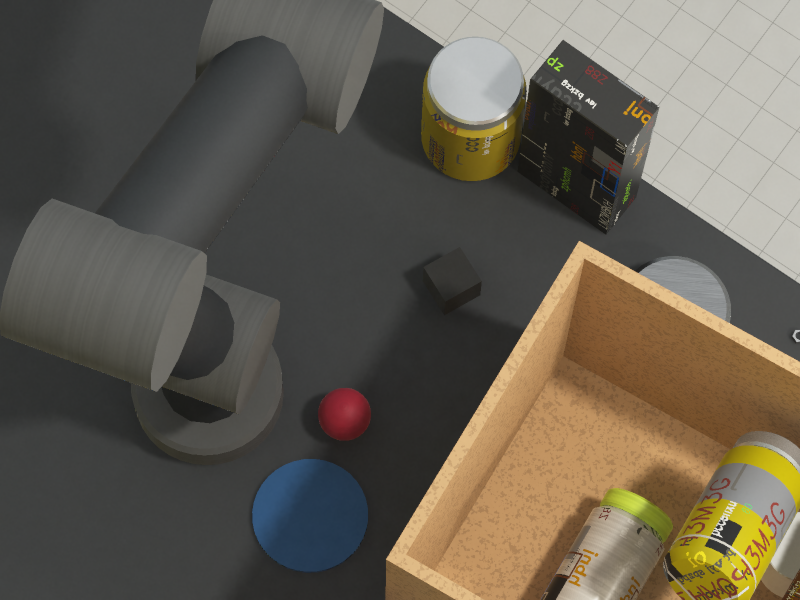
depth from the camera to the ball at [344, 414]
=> 1.92 m
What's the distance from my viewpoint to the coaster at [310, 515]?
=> 1.93 m
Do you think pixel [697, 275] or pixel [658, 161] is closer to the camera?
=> pixel [697, 275]
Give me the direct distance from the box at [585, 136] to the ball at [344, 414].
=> 0.27 m
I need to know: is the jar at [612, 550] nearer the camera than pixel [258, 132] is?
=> no
